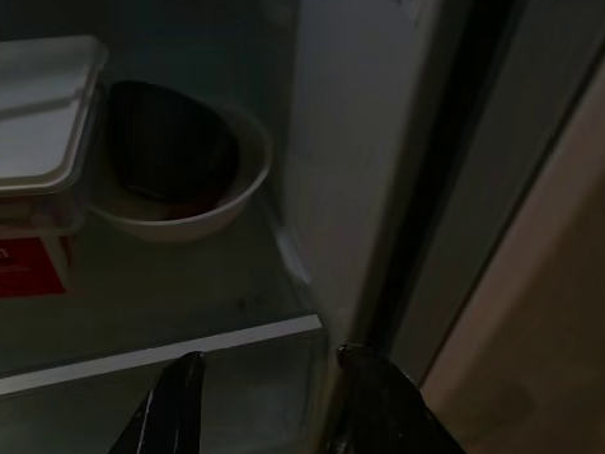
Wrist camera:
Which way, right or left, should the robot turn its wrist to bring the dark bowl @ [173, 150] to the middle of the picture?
left
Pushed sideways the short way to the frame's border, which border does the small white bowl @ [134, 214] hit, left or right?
left
